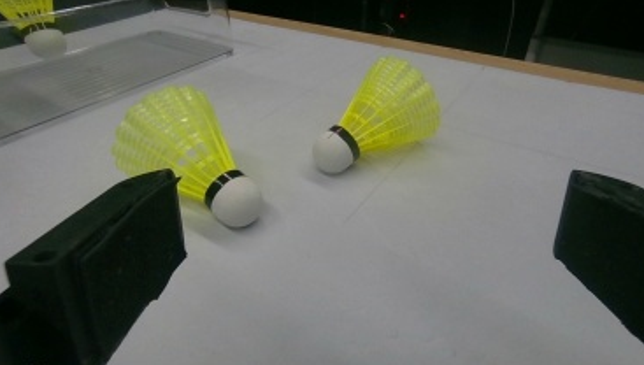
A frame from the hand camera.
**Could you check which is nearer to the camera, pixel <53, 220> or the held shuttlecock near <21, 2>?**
Pixel <53, 220>.

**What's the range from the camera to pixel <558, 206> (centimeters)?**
21.8 cm.

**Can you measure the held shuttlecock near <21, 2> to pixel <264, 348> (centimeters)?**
32.2 cm.

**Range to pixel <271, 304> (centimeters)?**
16.9 cm.

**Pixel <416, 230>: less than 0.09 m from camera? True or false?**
False.

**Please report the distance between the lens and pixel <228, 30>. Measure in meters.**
0.407 m.

